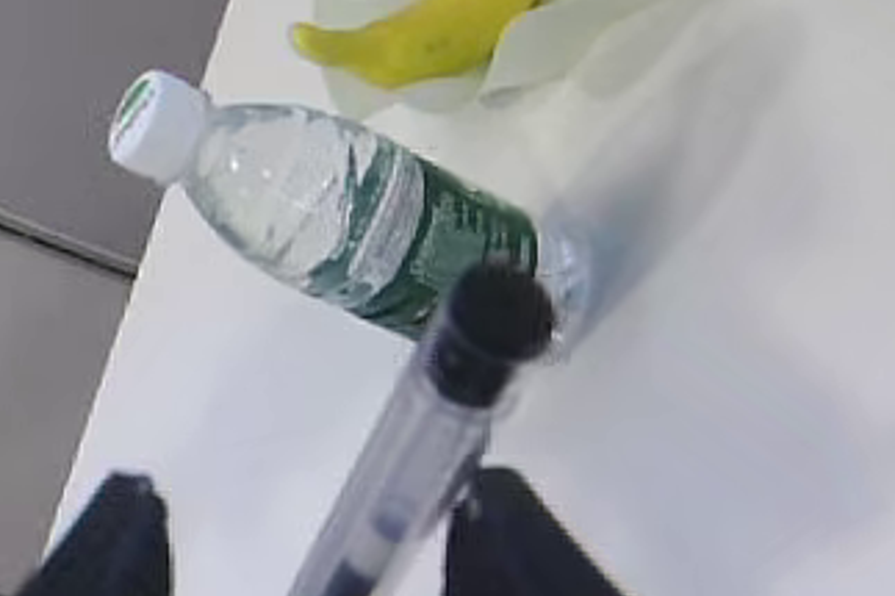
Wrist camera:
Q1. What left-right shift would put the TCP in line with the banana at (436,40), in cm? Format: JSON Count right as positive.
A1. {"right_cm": 6.5}

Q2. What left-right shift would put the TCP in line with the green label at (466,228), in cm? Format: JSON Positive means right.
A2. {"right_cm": 6.3}

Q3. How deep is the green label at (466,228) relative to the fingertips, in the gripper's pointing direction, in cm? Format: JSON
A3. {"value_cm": 31.3}

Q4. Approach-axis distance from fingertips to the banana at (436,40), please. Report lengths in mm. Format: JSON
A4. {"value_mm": 434}

